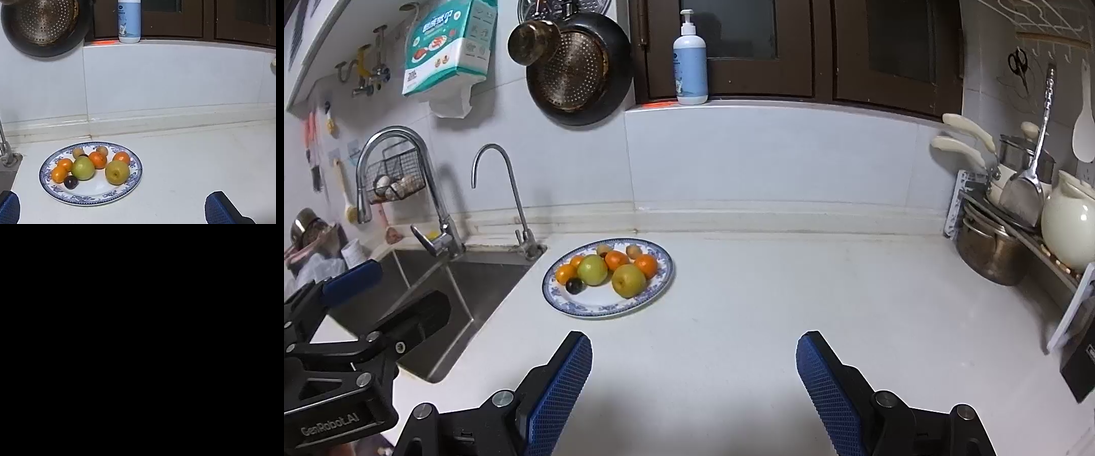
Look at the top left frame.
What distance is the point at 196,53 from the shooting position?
614 millimetres

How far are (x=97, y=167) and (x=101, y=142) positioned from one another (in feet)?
0.344

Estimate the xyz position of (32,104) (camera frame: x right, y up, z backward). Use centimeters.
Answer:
(-28.3, 2.5, -56.0)

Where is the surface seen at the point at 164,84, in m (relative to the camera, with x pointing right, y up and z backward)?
(0.075, 0.077, -0.629)

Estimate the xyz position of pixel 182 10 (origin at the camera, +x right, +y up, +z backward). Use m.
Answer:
(0.140, 0.309, -0.626)

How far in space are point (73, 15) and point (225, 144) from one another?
50.9cm

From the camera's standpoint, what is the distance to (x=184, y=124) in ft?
2.208

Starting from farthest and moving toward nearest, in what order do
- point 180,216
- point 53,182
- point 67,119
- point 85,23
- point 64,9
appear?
point 67,119 → point 85,23 → point 64,9 → point 53,182 → point 180,216

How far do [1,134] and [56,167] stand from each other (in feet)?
0.591

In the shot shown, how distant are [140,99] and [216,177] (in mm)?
296

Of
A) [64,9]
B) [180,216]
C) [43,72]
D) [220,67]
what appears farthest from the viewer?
[220,67]

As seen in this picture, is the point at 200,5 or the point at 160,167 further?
the point at 200,5

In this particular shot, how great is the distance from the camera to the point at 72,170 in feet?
1.390

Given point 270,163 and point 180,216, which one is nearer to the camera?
point 180,216

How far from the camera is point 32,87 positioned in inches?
21.42

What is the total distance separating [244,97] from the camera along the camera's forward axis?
71.3 cm

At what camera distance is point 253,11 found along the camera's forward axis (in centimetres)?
67.8

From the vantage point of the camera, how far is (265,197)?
15.23 inches

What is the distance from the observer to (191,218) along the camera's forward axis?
0.351 metres

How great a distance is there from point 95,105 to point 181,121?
0.256 metres

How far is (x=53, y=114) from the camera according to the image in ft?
1.927

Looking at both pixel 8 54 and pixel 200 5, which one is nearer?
pixel 8 54

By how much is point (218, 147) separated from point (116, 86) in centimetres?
31.9
